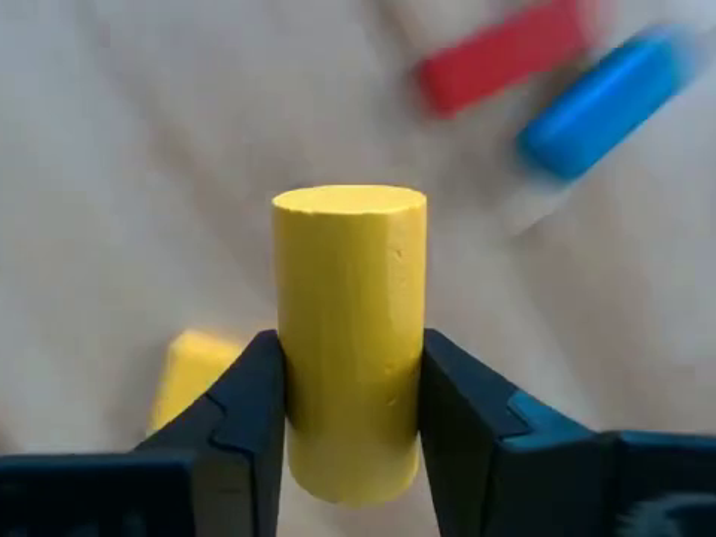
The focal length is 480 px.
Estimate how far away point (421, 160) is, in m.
0.206
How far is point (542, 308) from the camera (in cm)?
22.4
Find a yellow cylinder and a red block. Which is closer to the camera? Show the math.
Yellow cylinder: pixel (346, 228), depth ≈ 7.9 cm
Red block: pixel (539, 39), depth ≈ 19.0 cm
Compare the depths: 7.9 < 19.0
Closer to the camera: yellow cylinder
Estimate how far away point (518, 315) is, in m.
0.223
